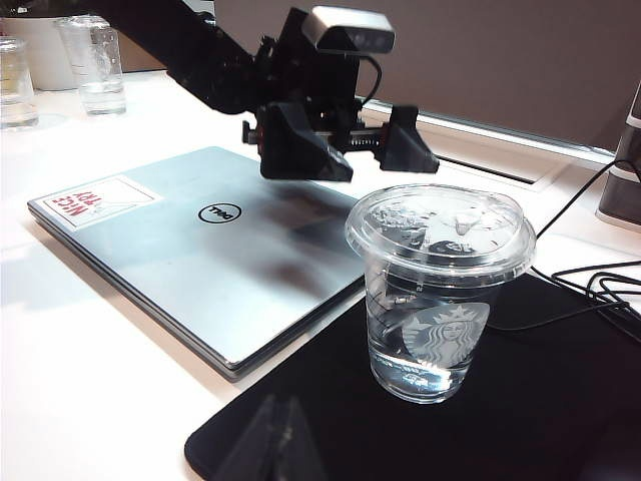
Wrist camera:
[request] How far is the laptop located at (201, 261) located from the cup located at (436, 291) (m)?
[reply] 0.213 metres.
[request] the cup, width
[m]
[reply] 0.081 metres.
